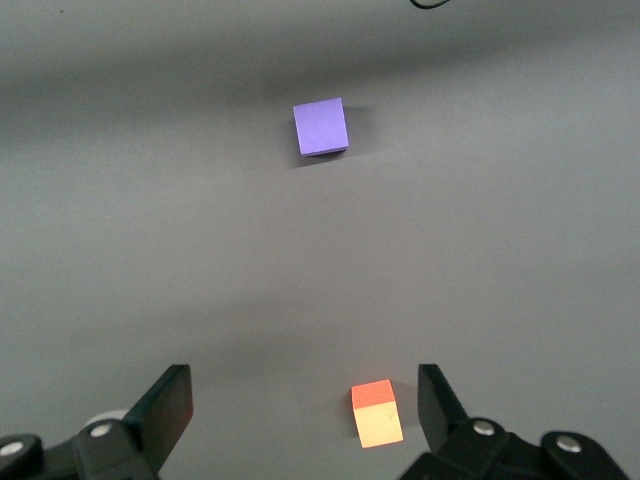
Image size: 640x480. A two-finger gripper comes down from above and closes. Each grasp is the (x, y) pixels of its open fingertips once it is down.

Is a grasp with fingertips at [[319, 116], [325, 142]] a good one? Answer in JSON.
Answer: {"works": false, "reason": "too_narrow"}

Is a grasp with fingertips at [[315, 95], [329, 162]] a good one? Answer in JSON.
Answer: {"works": true}

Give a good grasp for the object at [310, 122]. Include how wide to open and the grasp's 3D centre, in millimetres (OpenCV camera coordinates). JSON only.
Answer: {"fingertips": [[291, 135], [352, 124]], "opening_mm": 81, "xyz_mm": [-1, -146, 508]}

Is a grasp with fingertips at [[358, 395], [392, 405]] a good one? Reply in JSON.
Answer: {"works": false, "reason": "too_narrow"}

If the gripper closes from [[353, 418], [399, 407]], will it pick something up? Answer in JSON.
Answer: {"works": true}

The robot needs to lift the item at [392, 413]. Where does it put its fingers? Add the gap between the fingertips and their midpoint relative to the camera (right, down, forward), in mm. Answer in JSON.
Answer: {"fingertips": [[349, 418], [402, 407]], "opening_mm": 80, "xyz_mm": [79, 253, 568]}

